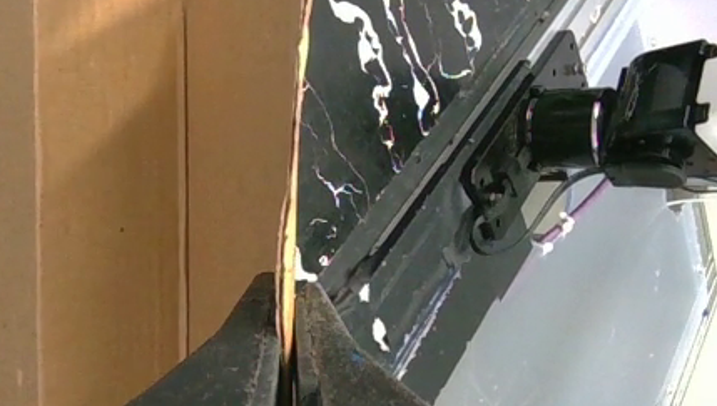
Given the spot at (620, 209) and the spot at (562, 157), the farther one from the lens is the spot at (620, 209).
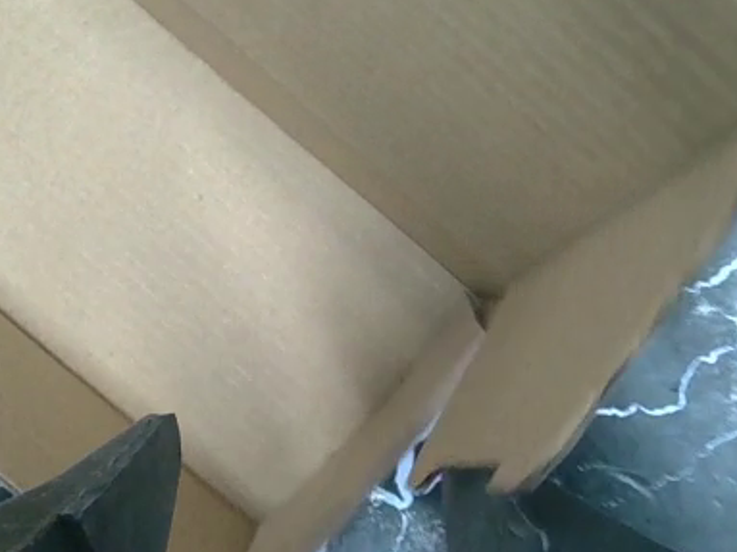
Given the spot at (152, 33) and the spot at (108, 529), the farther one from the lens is the spot at (152, 33).
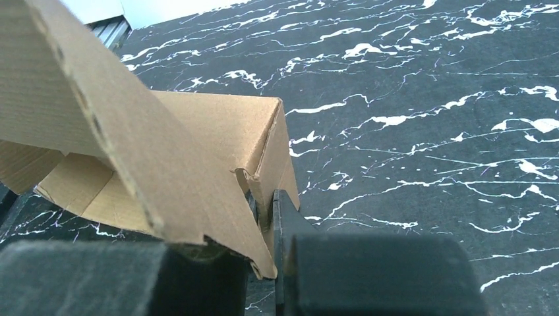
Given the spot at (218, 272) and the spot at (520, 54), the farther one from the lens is the spot at (520, 54).
